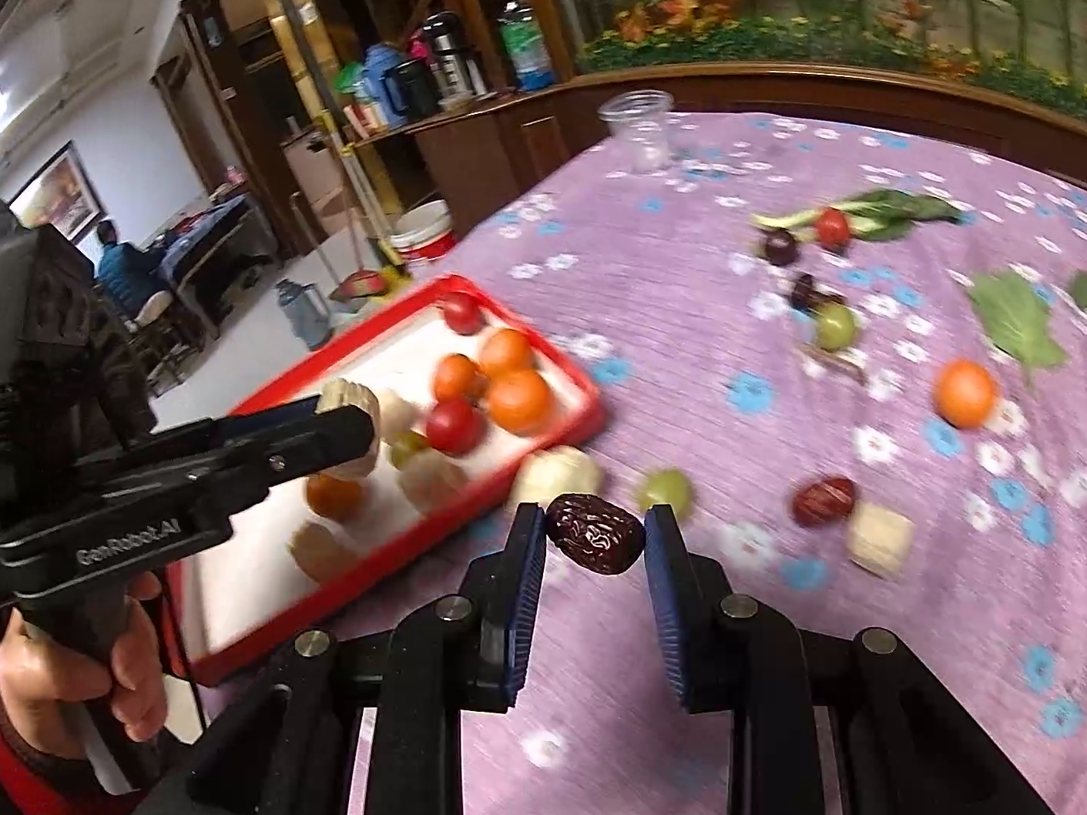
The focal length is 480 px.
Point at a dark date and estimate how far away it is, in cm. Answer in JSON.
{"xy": [595, 542], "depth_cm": 11.6}
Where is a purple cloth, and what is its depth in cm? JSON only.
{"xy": [924, 597], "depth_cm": 14.8}
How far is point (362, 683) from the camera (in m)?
0.06
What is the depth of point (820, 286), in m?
0.29
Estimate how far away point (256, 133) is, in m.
2.35
